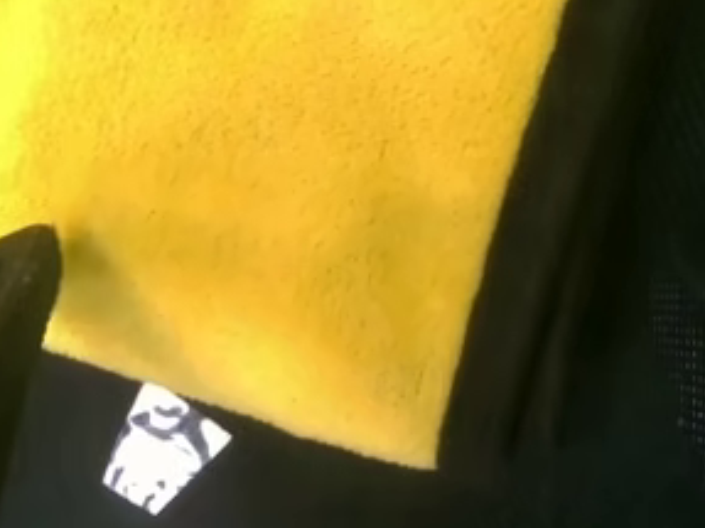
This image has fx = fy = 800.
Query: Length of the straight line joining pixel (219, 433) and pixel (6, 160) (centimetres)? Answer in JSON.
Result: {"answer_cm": 6.5}
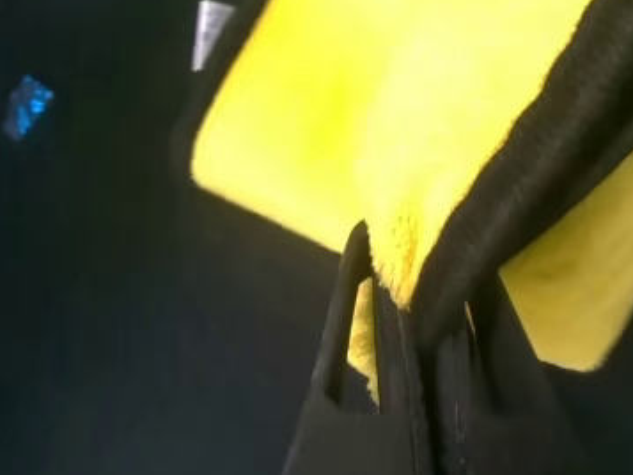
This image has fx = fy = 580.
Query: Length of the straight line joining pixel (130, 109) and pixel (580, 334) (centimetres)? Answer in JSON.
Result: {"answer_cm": 17.9}
